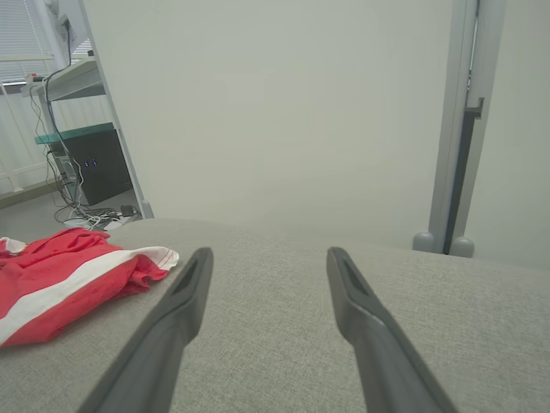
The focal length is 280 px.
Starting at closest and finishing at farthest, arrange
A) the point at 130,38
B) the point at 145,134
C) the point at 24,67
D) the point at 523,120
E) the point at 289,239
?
the point at 289,239, the point at 523,120, the point at 130,38, the point at 145,134, the point at 24,67

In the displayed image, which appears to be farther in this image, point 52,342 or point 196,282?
point 52,342

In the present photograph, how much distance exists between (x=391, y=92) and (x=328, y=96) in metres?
0.12

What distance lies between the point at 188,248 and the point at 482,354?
1.106ft

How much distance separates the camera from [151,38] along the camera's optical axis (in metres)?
0.80

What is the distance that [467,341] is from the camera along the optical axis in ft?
0.65

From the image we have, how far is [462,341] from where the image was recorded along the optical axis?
0.647 feet

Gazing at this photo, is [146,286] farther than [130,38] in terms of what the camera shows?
No

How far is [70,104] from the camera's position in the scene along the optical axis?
215.8cm

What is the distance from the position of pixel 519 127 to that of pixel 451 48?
0.573 ft

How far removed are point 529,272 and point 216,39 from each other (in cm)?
74.6

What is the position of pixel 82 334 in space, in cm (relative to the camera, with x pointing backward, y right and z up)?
(-24.2, -17.7, -11.7)

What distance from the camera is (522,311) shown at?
0.22 metres

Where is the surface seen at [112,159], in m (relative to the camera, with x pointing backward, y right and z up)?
(-1.897, -1.106, 0.320)

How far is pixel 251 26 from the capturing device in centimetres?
65.3

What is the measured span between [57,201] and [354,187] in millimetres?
2426

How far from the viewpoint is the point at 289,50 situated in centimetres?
63.4

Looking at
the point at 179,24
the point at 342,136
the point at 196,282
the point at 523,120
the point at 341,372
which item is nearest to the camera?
the point at 196,282

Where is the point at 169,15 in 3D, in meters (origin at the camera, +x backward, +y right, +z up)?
(-0.742, -0.271, 0.487)

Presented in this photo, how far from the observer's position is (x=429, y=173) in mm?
588

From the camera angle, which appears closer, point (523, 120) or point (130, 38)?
point (523, 120)

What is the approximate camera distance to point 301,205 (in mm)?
765

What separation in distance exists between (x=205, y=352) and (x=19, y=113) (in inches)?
119.34
